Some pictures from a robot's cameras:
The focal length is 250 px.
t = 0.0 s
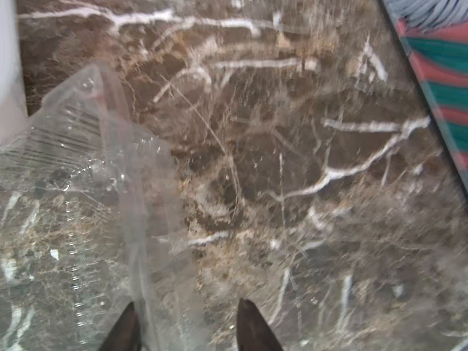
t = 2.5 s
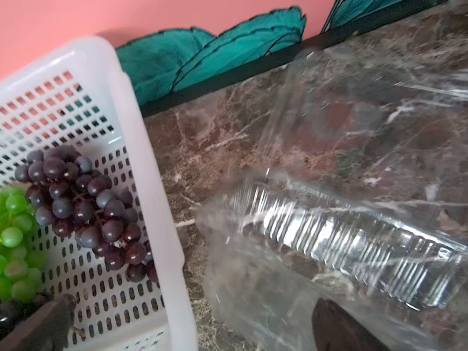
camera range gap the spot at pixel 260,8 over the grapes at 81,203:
6.2cm
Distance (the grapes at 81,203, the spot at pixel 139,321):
11.5cm
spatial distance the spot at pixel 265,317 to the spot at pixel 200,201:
11.0cm
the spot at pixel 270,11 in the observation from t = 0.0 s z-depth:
26.5cm
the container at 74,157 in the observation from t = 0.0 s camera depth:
17.9cm
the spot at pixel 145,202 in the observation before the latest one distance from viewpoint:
18.8cm
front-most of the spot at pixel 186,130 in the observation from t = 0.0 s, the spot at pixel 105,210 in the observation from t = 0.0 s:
The spot at pixel 105,210 in the observation from t = 0.0 s
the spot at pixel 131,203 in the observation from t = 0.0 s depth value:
18.4cm
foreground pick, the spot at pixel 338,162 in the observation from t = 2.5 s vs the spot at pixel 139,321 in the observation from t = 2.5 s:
The spot at pixel 139,321 in the observation from t = 2.5 s
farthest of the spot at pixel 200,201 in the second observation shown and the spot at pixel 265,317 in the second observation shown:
The spot at pixel 200,201 in the second observation shown
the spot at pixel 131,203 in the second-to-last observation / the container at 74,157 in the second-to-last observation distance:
5.7cm
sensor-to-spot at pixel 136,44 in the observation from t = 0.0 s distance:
21.3cm
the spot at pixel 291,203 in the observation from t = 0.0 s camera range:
23.0cm
